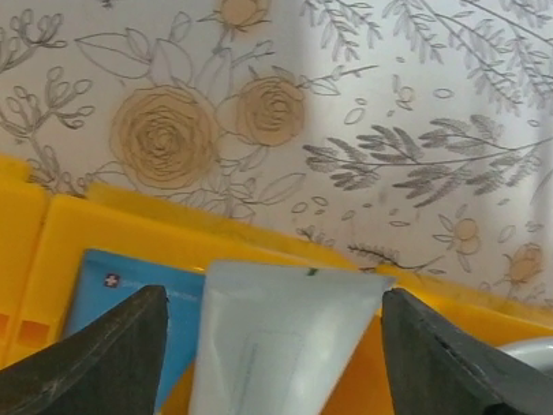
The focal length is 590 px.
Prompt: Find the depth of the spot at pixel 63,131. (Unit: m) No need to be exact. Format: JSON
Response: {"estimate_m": 0.21}

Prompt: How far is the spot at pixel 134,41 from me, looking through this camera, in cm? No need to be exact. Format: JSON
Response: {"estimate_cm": 21}

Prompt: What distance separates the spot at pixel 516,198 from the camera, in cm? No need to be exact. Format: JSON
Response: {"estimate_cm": 26}

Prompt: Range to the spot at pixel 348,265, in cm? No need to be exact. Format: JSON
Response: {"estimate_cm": 24}

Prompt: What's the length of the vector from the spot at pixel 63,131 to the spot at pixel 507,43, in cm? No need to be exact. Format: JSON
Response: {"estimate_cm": 18}

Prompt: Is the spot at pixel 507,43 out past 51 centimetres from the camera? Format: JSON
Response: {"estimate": false}

